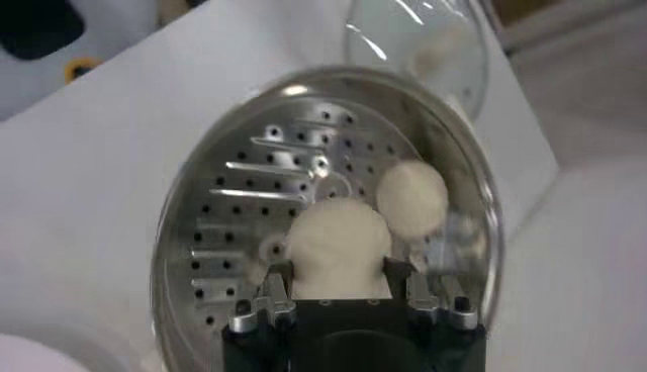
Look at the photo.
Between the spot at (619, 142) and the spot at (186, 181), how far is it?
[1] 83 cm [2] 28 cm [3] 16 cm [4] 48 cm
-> [1]
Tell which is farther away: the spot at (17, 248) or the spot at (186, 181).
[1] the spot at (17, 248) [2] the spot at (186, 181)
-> [1]
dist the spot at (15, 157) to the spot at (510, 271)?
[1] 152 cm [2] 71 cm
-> [2]
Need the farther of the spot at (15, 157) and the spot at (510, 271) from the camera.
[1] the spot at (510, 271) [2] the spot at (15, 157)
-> [1]
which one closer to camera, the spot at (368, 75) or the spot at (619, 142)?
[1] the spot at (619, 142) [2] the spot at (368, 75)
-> [2]
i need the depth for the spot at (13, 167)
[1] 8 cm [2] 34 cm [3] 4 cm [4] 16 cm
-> [2]
